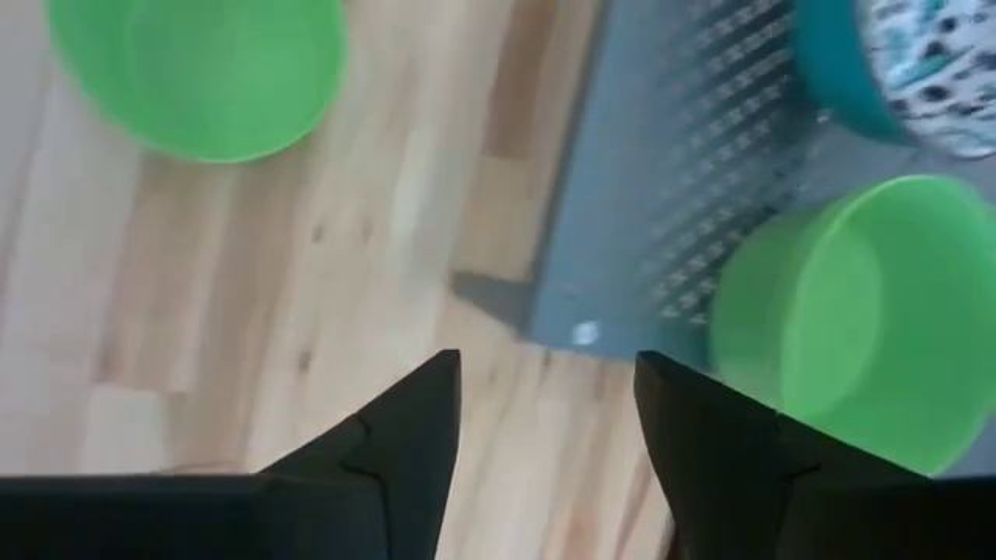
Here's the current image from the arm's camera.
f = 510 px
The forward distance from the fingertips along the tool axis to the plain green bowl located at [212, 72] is 0.190 m.
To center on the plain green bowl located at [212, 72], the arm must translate left.
